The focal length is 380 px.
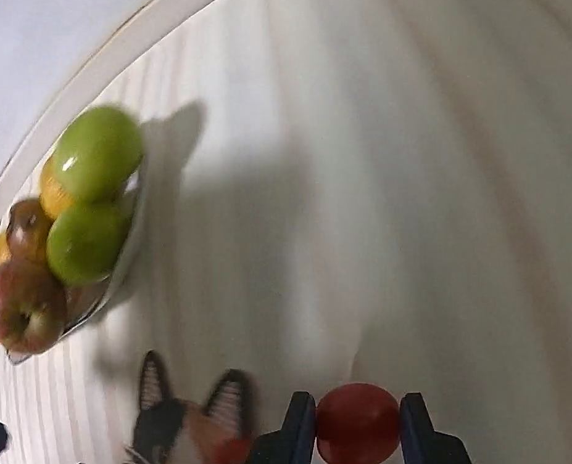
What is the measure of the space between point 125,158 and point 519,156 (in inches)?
7.30

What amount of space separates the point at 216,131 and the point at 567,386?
22.1 centimetres

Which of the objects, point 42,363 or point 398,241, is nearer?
point 398,241

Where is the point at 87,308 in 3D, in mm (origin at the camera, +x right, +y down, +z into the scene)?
(-125, 40, 211)

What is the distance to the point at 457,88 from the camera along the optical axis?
0.508 ft

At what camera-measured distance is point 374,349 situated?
135 mm

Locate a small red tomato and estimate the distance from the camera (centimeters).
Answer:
[356, 427], 9.4 centimeters

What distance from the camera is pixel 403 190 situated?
0.151m

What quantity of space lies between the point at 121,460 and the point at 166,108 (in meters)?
0.245

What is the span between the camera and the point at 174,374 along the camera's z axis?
18.4cm

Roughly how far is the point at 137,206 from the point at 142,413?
0.115 m

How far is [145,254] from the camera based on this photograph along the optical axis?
22.5 centimetres

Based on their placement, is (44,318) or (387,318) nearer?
(387,318)

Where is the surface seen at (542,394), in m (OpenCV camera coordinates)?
(0.086, 0.052, 0.098)

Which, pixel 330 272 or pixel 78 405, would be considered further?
pixel 78 405

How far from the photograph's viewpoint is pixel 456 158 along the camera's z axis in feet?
0.472

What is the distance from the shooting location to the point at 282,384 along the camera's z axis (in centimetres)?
15.0

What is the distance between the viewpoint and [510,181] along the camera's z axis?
0.129 m
